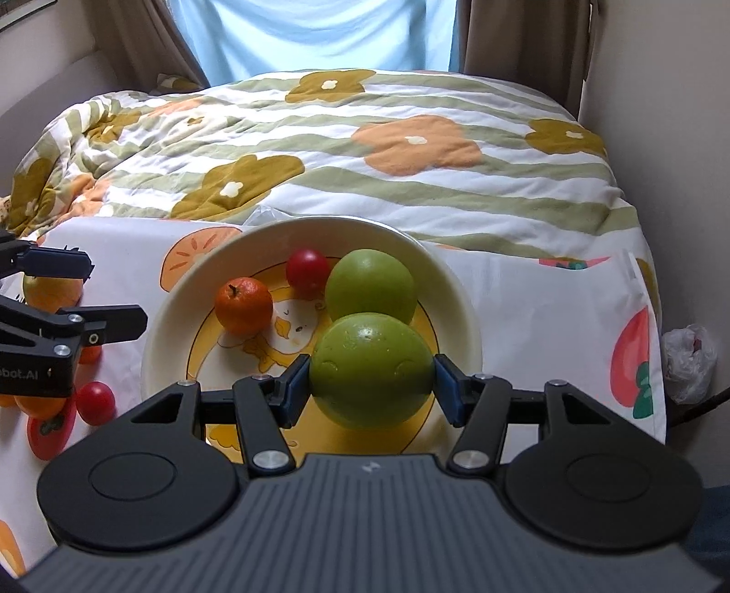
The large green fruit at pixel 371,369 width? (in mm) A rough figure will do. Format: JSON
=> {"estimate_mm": 46}
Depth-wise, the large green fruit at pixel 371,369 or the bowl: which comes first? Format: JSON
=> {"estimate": "large green fruit"}
